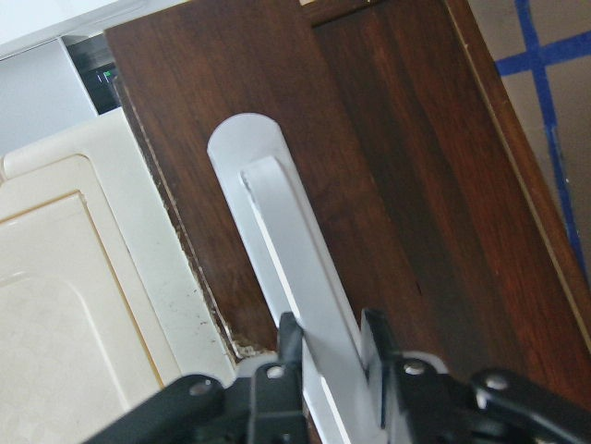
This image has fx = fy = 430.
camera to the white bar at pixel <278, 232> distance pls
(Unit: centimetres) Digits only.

14.7

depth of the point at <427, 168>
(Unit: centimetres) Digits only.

24.5

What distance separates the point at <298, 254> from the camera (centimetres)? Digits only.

14.6

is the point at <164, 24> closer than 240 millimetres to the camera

yes

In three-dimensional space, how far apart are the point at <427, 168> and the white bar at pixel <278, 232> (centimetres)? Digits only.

13.0

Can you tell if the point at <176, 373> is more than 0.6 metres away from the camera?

no

